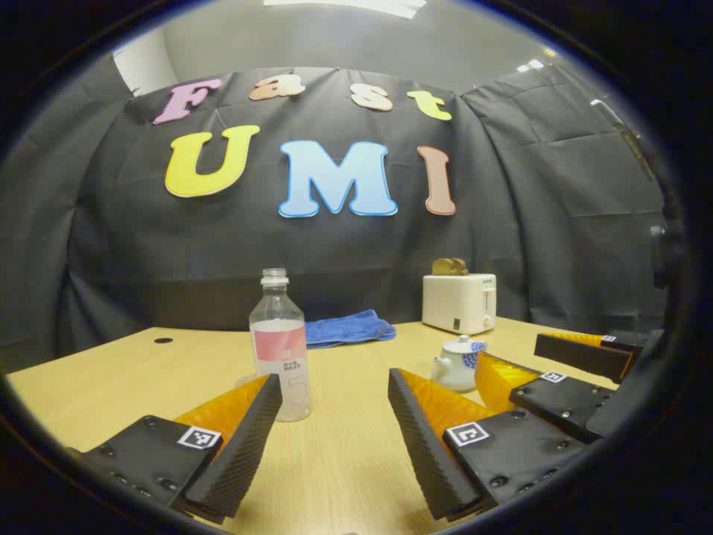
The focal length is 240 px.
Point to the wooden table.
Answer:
(342, 461)

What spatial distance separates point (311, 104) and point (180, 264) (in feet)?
2.69

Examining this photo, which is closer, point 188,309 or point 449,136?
point 188,309

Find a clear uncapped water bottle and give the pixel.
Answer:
(281, 349)

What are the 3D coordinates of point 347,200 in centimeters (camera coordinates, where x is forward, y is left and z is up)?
(70.8, 2.3, 23.3)

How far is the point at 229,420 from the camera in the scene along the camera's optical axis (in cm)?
7.3

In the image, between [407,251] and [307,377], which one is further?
[407,251]

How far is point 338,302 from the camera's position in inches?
27.27

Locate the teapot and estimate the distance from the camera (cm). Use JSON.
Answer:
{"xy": [457, 364], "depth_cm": 28.4}

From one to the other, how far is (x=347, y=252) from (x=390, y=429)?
0.56 m

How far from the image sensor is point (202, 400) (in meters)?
0.24

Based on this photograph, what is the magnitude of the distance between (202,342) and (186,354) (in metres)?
0.10

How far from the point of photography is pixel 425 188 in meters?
0.77

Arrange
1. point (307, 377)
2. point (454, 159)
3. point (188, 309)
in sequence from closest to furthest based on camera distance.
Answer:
point (307, 377), point (188, 309), point (454, 159)

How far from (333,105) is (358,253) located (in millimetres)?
674

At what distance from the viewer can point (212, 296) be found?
2.038 feet

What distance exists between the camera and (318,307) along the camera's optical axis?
2.234 ft

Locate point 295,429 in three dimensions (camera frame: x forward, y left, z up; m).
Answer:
(0.208, 0.063, -0.212)

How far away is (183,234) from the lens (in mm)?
608

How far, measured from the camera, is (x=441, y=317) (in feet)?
2.06
